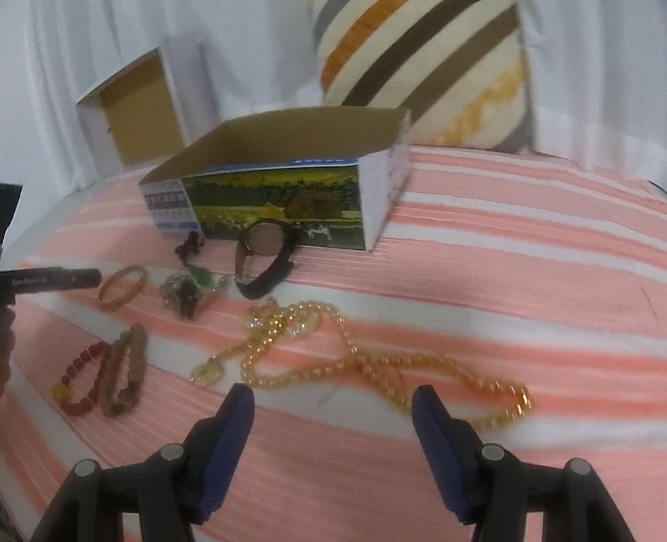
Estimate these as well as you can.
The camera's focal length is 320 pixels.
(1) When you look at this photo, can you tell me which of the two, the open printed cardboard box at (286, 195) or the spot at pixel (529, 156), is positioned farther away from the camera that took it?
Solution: the spot at pixel (529, 156)
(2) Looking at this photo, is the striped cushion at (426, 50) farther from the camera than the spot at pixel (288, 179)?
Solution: yep
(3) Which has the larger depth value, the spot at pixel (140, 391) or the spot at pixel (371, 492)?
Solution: the spot at pixel (140, 391)
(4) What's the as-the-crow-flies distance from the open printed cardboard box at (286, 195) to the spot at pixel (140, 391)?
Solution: about 19.5 cm
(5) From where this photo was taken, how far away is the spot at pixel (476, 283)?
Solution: about 23.1 cm
